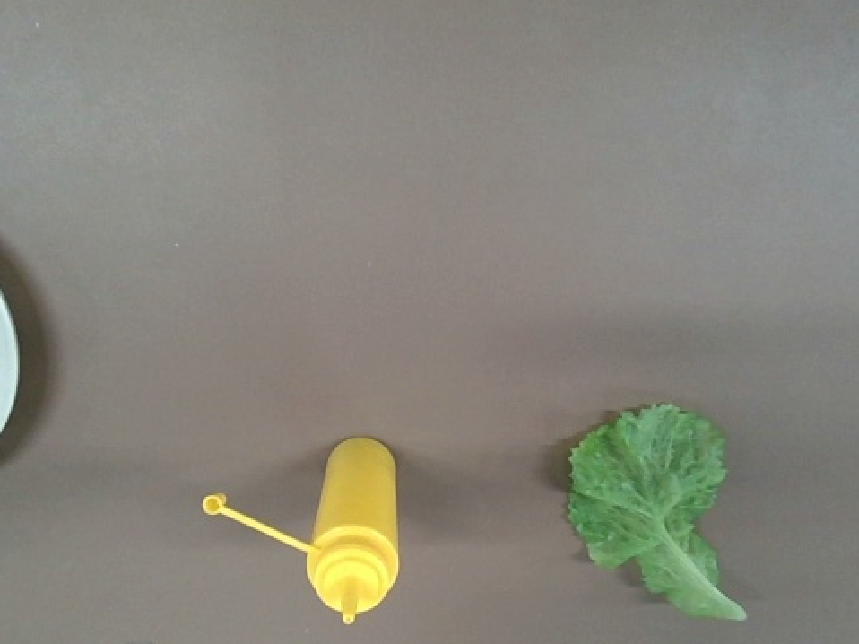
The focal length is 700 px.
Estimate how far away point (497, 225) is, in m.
0.437
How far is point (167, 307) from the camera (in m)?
0.447
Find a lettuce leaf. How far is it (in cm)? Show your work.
Pixel: (651, 501)
Opposite edges: (574, 527), (708, 511)
Size in the image = √((708 − 574)² + (527 − 511)²) = 135 px
True size ≈ 9.6 cm
Distance = focal length × true size / size in the image = 700 × 9.6 / 135 = 49.8 cm
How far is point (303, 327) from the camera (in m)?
0.454
